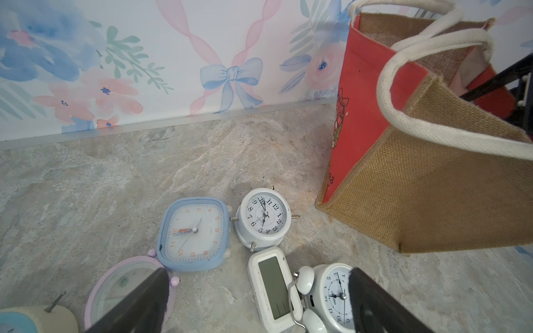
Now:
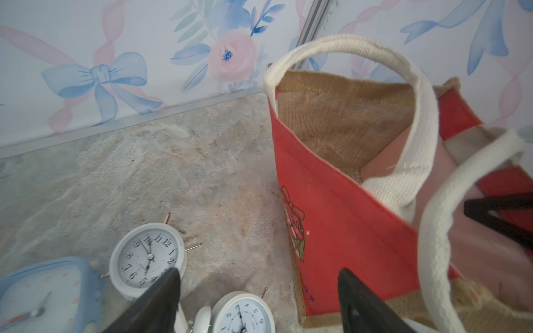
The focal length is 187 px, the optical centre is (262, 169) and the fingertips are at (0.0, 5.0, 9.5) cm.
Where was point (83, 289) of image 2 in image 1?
[224, 223]
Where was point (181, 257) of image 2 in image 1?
[289, 220]
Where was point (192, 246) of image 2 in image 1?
[293, 216]
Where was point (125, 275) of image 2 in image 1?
[248, 221]
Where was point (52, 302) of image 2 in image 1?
[202, 227]
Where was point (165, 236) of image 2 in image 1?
[273, 201]
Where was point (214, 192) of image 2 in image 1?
[304, 178]
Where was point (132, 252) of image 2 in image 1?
[252, 206]
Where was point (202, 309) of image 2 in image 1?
[304, 267]
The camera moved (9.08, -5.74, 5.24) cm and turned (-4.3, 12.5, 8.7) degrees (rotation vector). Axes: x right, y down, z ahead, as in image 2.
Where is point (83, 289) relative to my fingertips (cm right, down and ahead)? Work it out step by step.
Same point in image 1: (224, 223)
Lens distortion: small
With the camera's turn undone = (224, 223) rotated by (4.3, -12.5, -8.7) degrees = (188, 220)
Parallax in x = 188 - 83 = 105 px
Pixels from centre = 188 - 262 = -74 px
Depth = (focal length * move right - pixels from centre * move ahead) / parallax = (187 * 9.08 - (-74) * 5.24) / 105 = (1697.96 - (-387.76)) / 105 = 2085.72 / 105 = 19.9 cm
Right of the camera: about -19.2 cm
Down from the camera: about 12.0 cm
Offset = (right, down, depth) - fingertips = (-19.2, 12.0, 19.9) - (0.0, 5.0, 9.5) = (-19.2, 7.0, 10.4) cm
Between the fingers? no
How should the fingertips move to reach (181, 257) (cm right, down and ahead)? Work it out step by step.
Same point in image 1: (289, 220)
Lens distortion: small
With the camera's turn undone = (289, 220) rotated by (4.3, -12.5, -8.7) degrees = (254, 203)
Parallax in x = 254 - 181 = 73 px
Pixels from centre = 254 - 262 = -8 px
Depth = (focal length * move right - pixels from centre * move ahead) / parallax = (187 * 9.08 - (-8) * 5.24) / 73 = (1697.96 - (-41.92)) / 73 = 1739.88 / 73 = 23.8 cm
Right of the camera: about -10.3 cm
Down from the camera: about 10.5 cm
Offset = (right, down, depth) - fingertips = (-10.3, 10.5, 23.8) - (0.0, 5.0, 9.5) = (-10.3, 5.5, 14.3) cm
Between the fingers? no
